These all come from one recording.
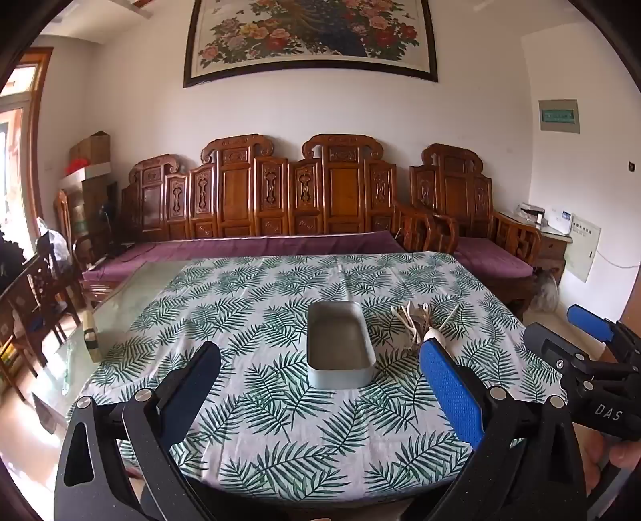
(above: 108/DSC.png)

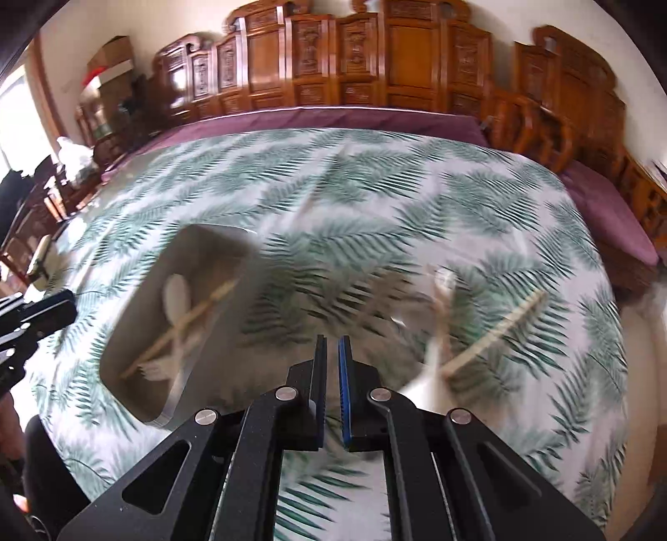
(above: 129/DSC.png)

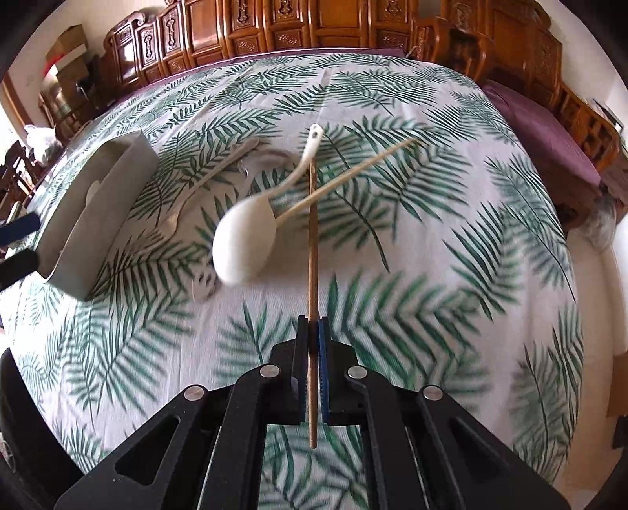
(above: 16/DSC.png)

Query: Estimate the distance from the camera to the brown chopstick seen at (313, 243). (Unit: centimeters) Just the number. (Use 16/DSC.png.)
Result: 16.2
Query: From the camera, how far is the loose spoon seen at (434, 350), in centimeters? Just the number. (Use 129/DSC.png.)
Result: 21.2
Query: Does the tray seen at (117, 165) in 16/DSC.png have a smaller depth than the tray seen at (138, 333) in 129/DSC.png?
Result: yes
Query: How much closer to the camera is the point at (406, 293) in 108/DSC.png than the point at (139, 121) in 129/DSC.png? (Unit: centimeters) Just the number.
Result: 43.8
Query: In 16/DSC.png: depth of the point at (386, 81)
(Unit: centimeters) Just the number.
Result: 30.1
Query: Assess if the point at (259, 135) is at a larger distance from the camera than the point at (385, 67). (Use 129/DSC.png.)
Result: no
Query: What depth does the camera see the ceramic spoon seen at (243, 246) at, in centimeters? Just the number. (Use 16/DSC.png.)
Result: 14.9
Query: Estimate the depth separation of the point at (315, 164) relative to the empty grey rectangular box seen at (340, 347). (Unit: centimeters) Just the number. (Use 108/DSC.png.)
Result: 95.7
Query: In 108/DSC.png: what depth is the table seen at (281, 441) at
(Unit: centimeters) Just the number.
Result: 31.1
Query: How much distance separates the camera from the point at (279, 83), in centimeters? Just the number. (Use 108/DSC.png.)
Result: 125.8
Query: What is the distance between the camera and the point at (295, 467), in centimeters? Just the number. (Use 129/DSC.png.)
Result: 16.4
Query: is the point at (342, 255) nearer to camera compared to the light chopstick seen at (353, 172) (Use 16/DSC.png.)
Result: yes
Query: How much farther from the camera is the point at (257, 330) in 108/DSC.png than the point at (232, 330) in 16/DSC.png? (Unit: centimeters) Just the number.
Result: 40.8
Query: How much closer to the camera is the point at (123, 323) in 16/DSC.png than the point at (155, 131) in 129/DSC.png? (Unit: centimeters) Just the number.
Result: 113.4
